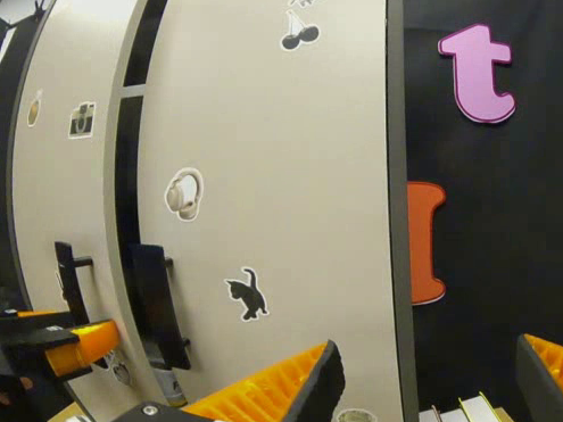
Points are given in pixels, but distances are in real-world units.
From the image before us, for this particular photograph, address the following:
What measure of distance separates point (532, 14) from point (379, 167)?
34.20 inches

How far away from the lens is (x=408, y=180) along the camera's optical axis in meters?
0.718

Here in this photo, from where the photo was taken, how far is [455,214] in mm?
714

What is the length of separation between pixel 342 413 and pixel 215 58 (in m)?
0.433

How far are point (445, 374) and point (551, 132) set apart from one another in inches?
28.99

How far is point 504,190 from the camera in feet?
2.283

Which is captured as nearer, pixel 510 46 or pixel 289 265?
pixel 289 265

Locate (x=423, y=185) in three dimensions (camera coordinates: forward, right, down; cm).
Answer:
(70.2, 29.0, -5.7)

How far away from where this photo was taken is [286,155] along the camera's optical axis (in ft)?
1.063

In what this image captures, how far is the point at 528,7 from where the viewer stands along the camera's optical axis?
2.204ft

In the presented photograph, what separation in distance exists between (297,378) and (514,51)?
93.3 cm

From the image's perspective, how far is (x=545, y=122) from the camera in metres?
0.672

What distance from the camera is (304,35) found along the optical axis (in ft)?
1.034

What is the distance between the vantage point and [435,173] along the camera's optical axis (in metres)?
0.714

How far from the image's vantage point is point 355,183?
1.034 ft

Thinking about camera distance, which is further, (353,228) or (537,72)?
(537,72)

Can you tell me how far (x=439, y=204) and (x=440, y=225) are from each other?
55 mm

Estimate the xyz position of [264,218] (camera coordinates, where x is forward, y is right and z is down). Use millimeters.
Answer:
(331, -16, 8)

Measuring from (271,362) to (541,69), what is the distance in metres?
0.926

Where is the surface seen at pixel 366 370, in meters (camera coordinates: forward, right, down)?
(0.330, 0.071, 0.183)
